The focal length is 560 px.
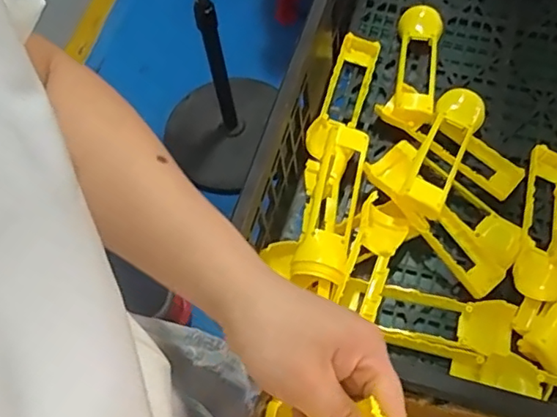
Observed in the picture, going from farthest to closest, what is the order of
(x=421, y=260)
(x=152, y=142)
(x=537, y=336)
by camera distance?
1. (x=421, y=260)
2. (x=537, y=336)
3. (x=152, y=142)

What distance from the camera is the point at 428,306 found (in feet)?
1.698

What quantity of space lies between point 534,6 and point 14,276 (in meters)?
0.702

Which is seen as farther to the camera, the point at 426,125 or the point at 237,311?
the point at 426,125

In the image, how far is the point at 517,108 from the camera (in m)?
0.625

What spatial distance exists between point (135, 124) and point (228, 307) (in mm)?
142

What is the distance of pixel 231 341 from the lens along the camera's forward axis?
0.963 feet

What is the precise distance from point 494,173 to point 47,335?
0.481 m

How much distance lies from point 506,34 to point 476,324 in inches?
14.73

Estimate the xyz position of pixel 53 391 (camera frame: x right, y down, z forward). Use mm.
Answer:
(-87, 71, 221)

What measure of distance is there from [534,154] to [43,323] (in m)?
0.511

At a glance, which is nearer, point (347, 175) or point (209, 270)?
point (209, 270)

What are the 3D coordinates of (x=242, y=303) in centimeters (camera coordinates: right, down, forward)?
(-1.9, 4.9, 29.0)

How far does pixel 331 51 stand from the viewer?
632 millimetres

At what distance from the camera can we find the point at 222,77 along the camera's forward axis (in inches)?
54.06

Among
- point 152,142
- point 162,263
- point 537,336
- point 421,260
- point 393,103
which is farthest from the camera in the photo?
point 393,103

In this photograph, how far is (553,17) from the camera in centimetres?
69.1

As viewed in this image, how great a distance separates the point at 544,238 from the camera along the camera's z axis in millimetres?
542

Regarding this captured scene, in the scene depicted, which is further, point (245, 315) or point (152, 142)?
point (152, 142)

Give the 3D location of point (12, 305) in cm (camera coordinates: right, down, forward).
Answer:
(-9.8, 3.6, 21.4)

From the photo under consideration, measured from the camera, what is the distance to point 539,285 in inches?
19.58

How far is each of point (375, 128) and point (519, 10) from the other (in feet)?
0.903

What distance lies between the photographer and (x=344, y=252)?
510 millimetres
